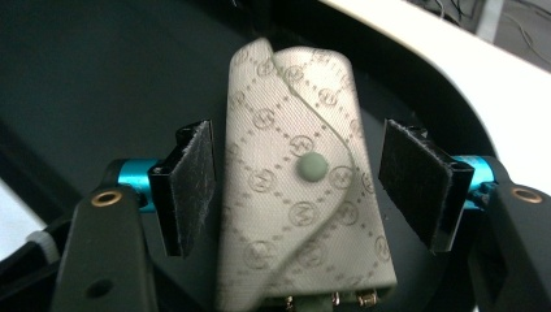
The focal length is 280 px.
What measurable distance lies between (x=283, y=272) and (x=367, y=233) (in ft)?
0.10

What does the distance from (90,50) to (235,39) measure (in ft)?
0.28

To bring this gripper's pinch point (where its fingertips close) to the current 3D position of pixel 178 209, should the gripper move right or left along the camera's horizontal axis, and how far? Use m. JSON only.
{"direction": "left", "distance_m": 0.034}

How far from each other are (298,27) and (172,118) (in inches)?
3.48

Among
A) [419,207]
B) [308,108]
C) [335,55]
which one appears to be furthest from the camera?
[335,55]

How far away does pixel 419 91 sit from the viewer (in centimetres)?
13.8

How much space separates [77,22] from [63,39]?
1.6cm

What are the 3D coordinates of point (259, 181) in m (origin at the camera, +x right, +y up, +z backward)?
(-0.005, -0.009, -0.097)

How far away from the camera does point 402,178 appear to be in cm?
9.0

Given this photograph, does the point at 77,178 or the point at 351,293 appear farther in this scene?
the point at 77,178

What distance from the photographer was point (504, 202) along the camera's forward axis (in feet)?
0.21

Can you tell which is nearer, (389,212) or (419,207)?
(419,207)

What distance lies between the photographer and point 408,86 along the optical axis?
141 millimetres

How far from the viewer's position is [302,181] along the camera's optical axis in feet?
0.31

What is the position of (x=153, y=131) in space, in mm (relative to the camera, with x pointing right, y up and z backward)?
(-60, 12, -139)

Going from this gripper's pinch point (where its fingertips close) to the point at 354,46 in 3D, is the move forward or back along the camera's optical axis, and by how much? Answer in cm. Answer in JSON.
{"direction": "forward", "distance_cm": 3.8}

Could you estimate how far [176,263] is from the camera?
10.7 centimetres

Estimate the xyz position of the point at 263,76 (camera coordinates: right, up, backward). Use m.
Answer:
(-0.005, 0.032, -0.115)

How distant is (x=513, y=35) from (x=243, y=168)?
5.170 feet

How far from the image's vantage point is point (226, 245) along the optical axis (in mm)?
93

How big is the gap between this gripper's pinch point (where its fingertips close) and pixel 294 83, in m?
0.04

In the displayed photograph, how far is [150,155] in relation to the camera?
0.436 ft

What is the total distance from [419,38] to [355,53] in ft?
0.23

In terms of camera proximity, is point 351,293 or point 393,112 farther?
point 393,112

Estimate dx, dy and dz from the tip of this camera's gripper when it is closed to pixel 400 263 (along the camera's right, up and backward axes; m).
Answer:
(0.043, -0.038, -0.003)

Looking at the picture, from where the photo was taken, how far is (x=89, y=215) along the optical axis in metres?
0.06

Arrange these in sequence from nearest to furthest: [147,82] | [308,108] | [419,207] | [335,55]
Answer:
[419,207], [308,108], [335,55], [147,82]
